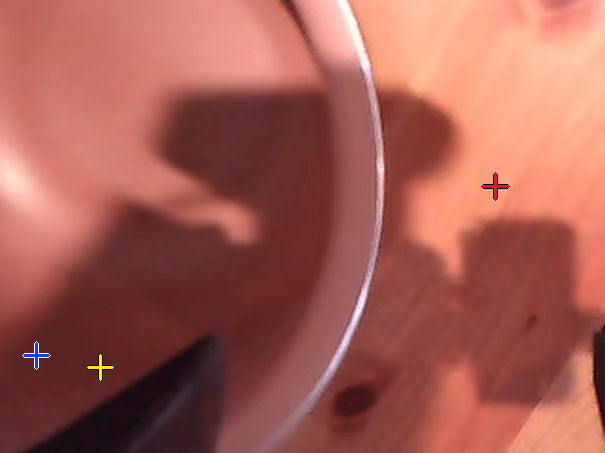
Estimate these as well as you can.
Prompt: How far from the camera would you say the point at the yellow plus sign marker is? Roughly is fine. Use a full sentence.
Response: The point at the yellow plus sign marker appears at a camera distance of 190 millimeters.

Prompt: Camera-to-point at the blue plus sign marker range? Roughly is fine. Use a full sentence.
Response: The point at the blue plus sign marker sits 190 millimeters from the camera.

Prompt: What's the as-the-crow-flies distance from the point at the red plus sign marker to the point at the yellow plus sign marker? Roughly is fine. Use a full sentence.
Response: The distance from the point at the red plus sign marker to the point at the yellow plus sign marker is 93 millimeters.

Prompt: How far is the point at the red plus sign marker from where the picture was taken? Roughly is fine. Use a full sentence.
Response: The point at the red plus sign marker lies at roughly 175 millimeters from the camera.

